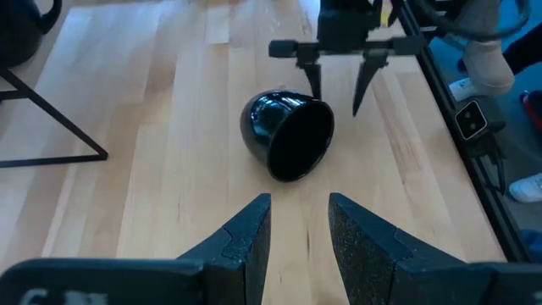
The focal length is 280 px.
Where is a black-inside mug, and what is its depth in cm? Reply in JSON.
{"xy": [286, 119], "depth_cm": 30.0}
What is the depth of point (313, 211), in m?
0.36
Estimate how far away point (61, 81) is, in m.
0.48
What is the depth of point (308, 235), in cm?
34.2
